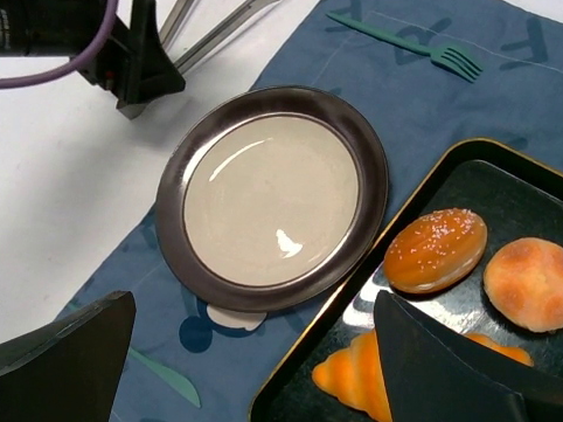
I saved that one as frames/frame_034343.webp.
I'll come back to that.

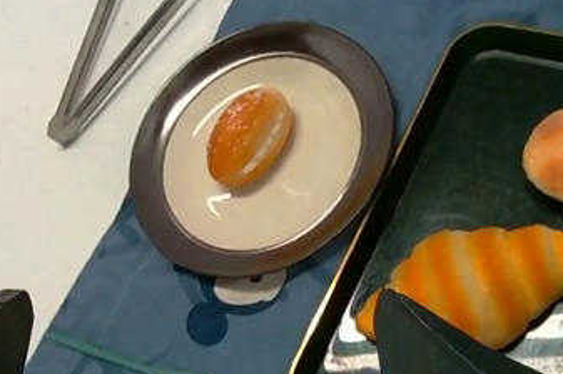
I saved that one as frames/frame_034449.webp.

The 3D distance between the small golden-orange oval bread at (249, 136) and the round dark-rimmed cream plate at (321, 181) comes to 6.5 cm.
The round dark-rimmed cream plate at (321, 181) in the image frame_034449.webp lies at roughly 49.8 cm from the camera.
